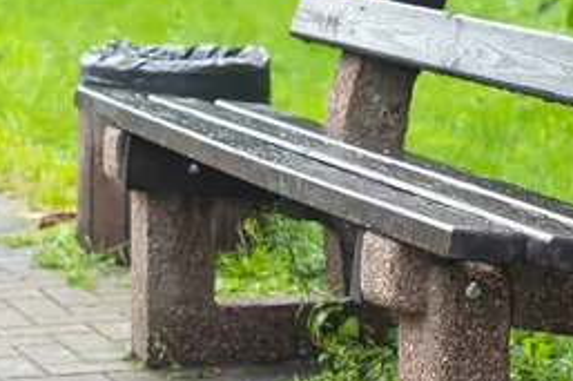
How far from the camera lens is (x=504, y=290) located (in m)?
4.07

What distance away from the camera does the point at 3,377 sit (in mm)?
5551

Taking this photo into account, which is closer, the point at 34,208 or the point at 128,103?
the point at 128,103

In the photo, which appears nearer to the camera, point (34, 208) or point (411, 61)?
point (411, 61)

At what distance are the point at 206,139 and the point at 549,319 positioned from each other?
3.64 ft

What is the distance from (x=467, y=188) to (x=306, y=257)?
2.05 m

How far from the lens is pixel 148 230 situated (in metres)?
5.53

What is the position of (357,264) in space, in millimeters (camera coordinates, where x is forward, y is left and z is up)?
(5576, -191, -197)

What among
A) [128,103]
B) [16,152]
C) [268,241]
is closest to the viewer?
[128,103]

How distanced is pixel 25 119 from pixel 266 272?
10.4 feet

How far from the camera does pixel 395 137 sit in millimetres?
5673

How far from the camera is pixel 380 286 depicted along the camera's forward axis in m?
4.13

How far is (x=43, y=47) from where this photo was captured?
12.0 m

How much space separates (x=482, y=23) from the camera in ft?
16.2

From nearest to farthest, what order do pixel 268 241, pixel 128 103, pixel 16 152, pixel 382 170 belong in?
pixel 382 170, pixel 128 103, pixel 268 241, pixel 16 152

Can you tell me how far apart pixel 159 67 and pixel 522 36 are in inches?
75.0

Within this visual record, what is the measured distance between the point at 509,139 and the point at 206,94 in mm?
3398

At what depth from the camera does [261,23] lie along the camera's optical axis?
548 inches

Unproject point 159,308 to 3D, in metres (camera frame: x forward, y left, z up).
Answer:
(5.58, 0.34, -0.31)

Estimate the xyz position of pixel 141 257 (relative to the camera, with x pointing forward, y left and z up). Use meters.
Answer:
(5.58, 0.38, -0.18)

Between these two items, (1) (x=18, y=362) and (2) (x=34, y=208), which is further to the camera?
(2) (x=34, y=208)

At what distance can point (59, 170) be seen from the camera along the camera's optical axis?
8222mm

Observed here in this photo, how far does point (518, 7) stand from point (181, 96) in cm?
892
